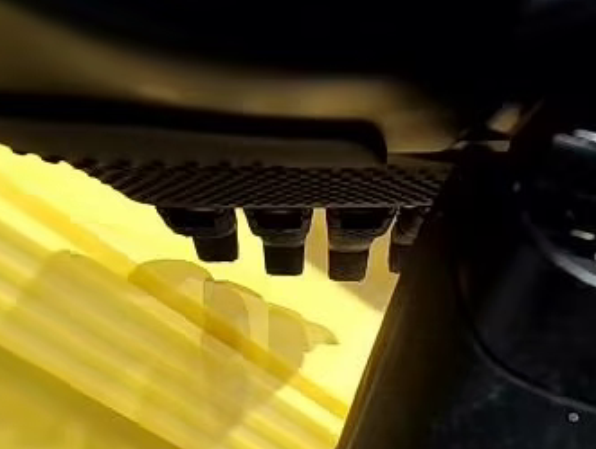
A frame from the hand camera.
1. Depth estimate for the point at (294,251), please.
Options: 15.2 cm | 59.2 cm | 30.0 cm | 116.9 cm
15.2 cm
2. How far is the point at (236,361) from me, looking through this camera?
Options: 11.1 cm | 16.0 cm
16.0 cm
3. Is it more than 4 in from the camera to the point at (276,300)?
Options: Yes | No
Yes
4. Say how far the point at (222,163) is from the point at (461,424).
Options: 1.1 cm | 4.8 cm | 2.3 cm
4.8 cm
